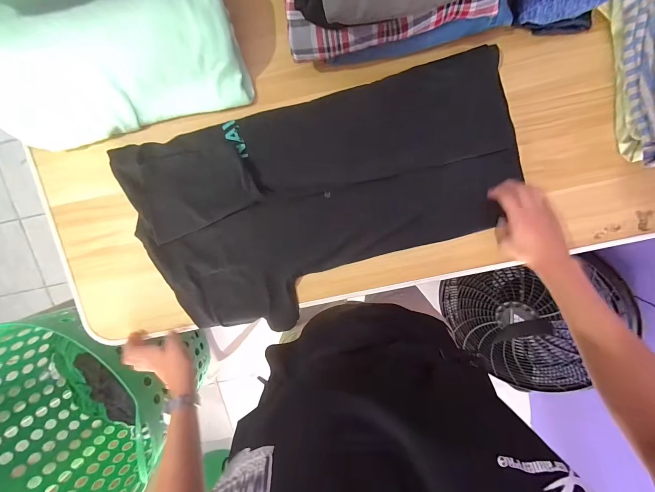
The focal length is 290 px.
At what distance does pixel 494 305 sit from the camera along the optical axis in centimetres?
91.6

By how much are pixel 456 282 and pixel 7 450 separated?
4.064ft

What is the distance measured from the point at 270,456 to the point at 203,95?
442mm

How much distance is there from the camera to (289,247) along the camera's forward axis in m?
0.457

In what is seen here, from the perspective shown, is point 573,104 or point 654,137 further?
point 573,104

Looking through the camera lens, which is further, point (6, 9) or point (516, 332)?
point (516, 332)

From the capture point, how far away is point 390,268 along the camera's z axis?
518mm

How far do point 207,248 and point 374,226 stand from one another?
0.262 m

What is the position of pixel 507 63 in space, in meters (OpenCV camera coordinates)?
(0.265, -0.269, 0.434)

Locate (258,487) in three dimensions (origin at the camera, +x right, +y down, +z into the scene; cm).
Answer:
(-4.1, 14.3, 17.3)

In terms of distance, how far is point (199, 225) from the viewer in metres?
0.451

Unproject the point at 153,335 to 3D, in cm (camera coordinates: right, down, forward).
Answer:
(-28.8, 14.9, 48.6)

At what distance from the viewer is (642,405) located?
0.907ft

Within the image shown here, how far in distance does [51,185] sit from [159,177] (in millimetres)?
182

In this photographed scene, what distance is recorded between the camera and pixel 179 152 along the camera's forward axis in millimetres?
434

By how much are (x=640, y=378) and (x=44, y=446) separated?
110.5 centimetres

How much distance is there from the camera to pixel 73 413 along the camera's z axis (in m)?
0.772

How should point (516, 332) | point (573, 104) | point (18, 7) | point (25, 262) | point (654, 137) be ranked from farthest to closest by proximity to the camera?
point (25, 262)
point (516, 332)
point (573, 104)
point (654, 137)
point (18, 7)

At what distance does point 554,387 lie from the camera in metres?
0.840

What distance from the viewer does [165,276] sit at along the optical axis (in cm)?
46.7

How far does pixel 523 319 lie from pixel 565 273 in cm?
59.4

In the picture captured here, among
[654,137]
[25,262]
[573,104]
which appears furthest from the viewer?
[25,262]

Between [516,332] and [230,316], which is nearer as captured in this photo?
[230,316]
